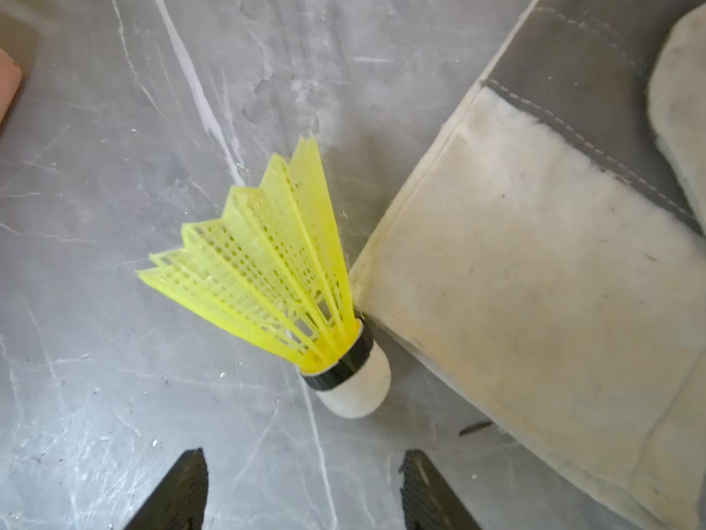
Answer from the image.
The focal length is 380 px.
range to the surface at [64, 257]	13.7 centimeters.
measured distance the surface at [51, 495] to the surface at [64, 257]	8.5 centimeters.
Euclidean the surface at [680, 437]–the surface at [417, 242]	10.1 centimeters.
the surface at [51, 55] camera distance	14.2 centimeters.
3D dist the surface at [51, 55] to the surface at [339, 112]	12.6 centimeters.
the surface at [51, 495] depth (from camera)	13.1 centimeters.
